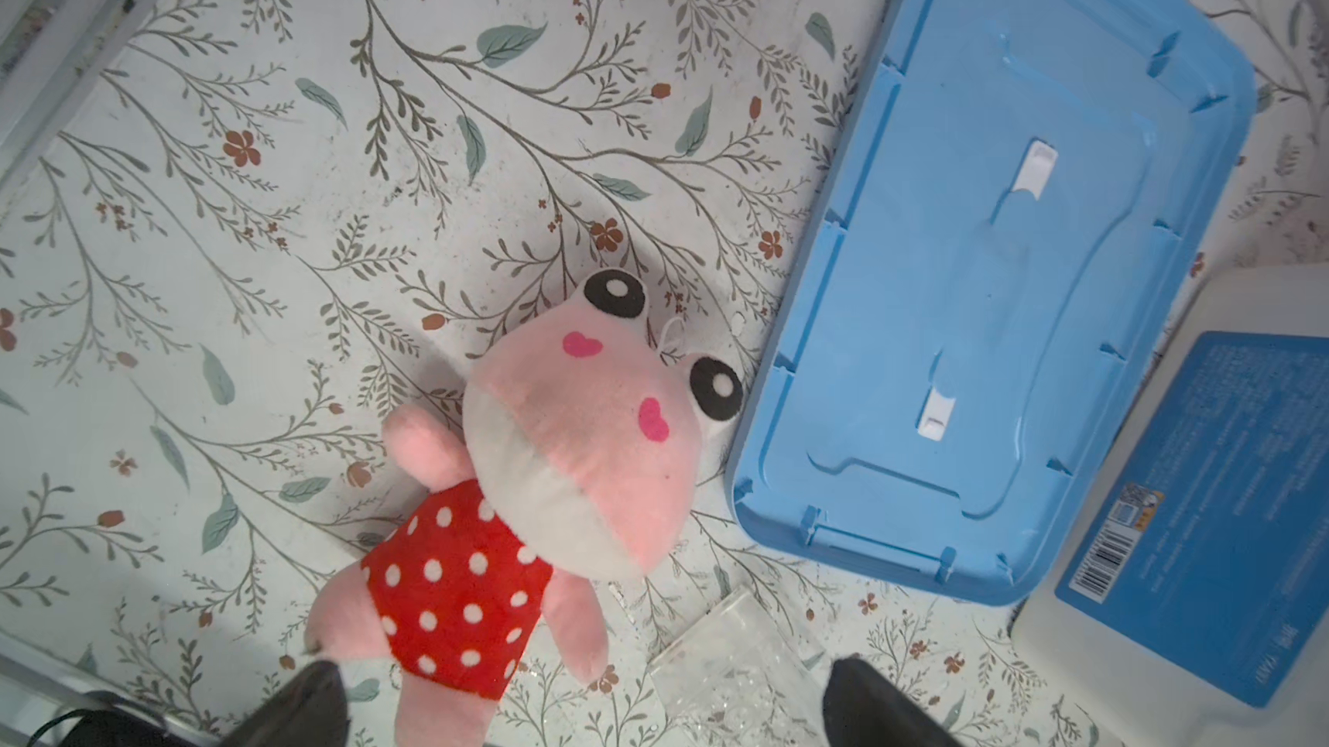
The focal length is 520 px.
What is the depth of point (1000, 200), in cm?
29.3
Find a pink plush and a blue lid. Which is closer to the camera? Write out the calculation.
Pink plush: at (556, 505), depth ≈ 19.7 cm
Blue lid: at (954, 361), depth ≈ 30.7 cm
Comparison: 19.7 < 30.7
Closer: pink plush
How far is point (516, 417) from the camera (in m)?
0.196
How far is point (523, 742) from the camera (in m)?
0.306
